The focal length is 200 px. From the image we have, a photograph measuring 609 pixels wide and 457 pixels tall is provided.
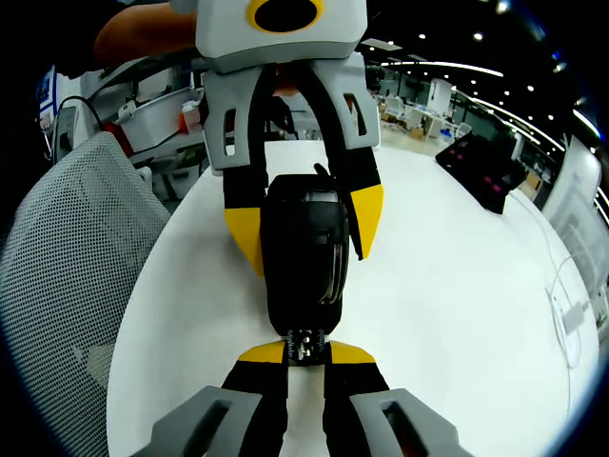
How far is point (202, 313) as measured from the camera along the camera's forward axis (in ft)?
0.46

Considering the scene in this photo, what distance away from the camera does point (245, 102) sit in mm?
84

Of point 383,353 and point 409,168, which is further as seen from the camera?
point 409,168

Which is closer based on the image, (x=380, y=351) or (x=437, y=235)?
(x=380, y=351)

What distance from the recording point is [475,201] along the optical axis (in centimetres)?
29.2

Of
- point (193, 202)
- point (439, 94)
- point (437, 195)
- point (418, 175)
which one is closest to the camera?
point (193, 202)

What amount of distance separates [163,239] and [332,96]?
22.6 centimetres

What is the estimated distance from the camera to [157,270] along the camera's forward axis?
0.16 meters

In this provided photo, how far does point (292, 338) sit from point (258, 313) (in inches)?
1.55

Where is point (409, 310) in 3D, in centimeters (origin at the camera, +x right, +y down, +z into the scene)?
(8.7, 5.7, 14.7)

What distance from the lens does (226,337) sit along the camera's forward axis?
0.422 ft

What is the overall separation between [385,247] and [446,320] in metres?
0.10

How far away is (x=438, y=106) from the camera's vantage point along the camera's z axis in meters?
3.04

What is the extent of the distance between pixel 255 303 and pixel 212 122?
13.1 centimetres

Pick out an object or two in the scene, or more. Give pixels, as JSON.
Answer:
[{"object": "grey mesh chair", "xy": [67, 286]}]

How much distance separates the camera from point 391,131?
2.90 m

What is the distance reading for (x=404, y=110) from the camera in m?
2.90

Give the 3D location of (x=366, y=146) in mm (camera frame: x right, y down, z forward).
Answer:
(34, -54, 101)
